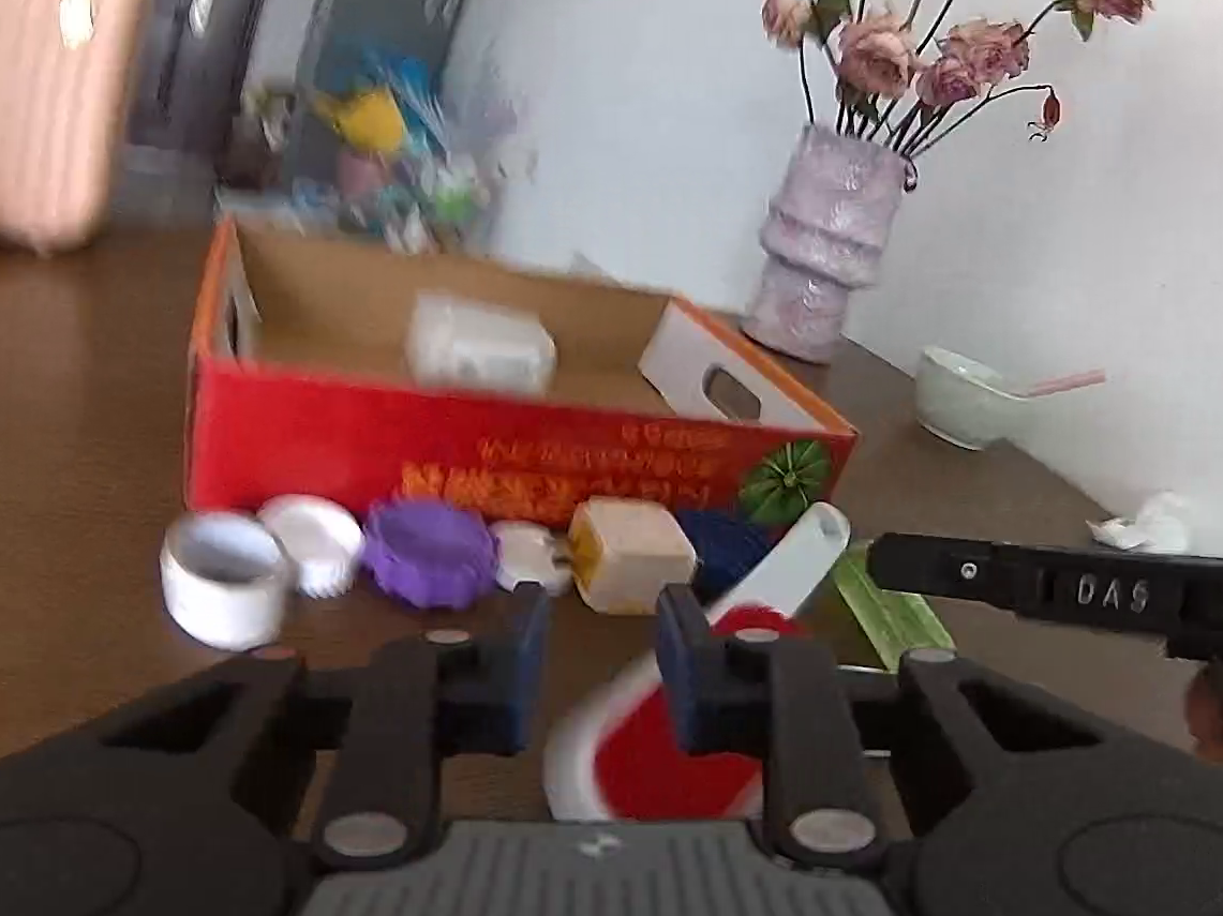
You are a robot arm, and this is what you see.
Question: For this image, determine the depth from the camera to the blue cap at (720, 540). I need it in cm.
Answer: 36.5 cm

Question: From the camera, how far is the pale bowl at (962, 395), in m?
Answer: 0.684 m

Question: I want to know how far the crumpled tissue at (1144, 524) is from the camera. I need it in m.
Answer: 0.580 m

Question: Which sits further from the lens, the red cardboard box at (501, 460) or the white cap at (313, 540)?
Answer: The red cardboard box

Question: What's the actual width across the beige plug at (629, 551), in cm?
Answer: 5.2 cm

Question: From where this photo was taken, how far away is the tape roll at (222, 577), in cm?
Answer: 24.8 cm

